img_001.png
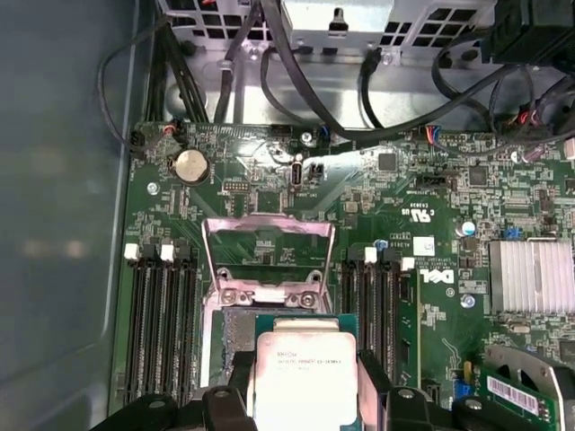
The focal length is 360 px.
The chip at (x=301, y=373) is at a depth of 14 cm.
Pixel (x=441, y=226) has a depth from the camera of 22 cm.
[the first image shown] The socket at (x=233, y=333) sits 21 cm from the camera.
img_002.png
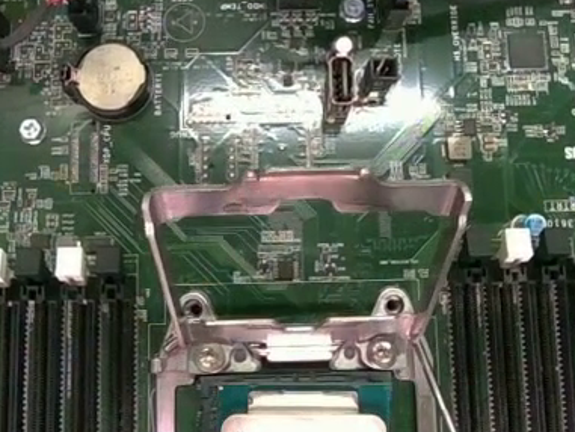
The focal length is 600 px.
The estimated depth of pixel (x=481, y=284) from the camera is 17 cm.
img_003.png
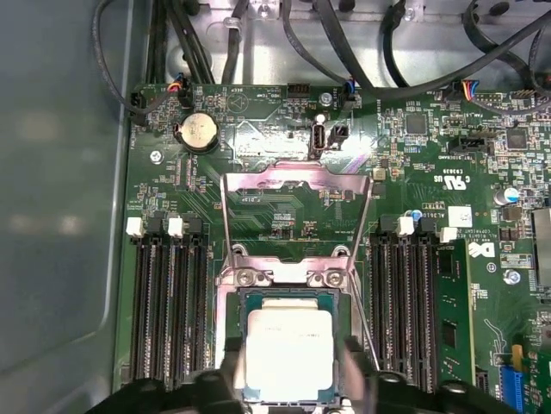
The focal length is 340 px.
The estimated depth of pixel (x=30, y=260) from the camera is 12 cm.
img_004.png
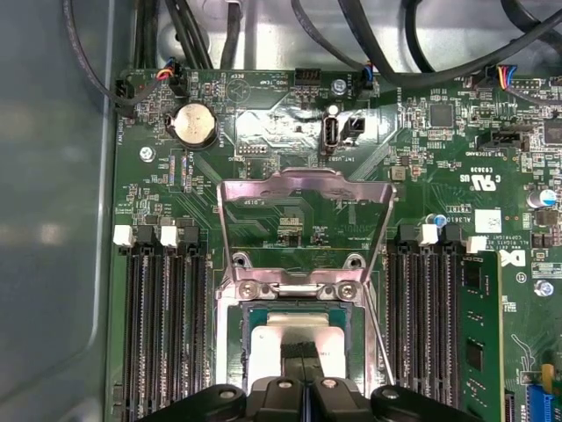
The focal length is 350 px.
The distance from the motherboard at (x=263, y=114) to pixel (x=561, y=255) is 16 cm.
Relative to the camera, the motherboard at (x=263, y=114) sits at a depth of 17 cm.
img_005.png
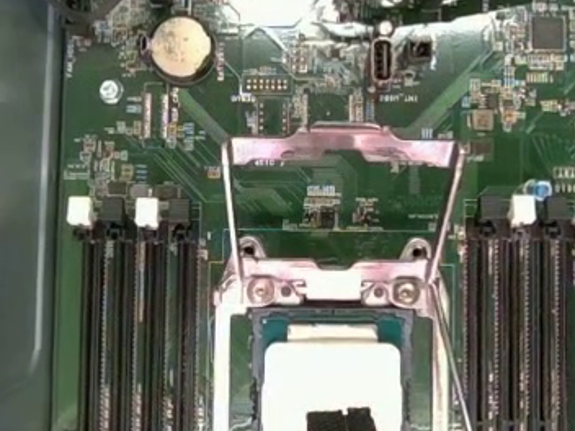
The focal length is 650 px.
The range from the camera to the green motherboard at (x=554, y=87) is 21 cm.
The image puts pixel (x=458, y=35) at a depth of 21 cm.
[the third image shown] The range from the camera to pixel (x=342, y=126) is 18 cm.
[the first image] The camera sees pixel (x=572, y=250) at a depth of 22 cm.
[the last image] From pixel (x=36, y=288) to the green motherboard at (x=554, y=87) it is 18 cm.
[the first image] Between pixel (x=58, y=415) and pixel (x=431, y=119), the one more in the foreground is pixel (x=58, y=415).
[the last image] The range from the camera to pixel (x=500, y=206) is 21 cm.
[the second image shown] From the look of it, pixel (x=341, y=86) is 17 cm from the camera.
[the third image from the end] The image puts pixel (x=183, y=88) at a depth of 18 cm.
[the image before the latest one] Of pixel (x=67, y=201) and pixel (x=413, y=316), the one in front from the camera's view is pixel (x=67, y=201).
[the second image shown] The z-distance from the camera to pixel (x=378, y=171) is 17 cm.
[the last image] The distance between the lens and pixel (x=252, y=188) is 21 cm.
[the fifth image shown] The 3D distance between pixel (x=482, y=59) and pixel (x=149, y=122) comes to 11 cm.
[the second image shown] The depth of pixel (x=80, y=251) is 15 cm.
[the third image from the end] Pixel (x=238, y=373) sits 13 cm from the camera.
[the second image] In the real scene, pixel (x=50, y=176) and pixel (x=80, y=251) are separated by 3 cm, point to point.
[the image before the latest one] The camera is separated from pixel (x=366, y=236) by 17 cm.
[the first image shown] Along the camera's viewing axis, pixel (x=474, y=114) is 24 cm out.
